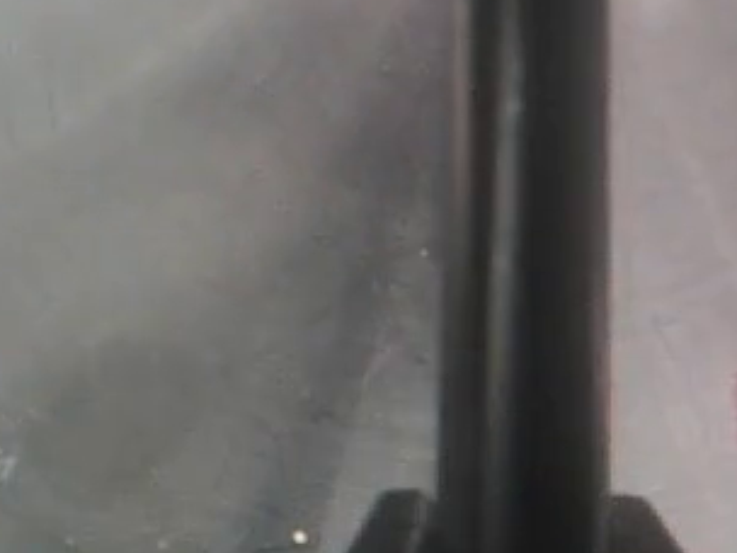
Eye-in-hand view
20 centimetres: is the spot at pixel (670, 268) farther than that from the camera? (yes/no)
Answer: No.
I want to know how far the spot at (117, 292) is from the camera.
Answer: Around 15 centimetres.
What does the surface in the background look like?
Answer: It is a blurry, greyish surface with soft shadows and a few small specks.
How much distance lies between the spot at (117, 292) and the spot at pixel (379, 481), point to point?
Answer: Around 4 centimetres.
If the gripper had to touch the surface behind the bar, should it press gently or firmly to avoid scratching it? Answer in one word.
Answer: Gently
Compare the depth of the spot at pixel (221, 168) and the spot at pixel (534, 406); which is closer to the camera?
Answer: The spot at pixel (534, 406).
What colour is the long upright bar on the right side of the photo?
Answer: The long upright bar is black.
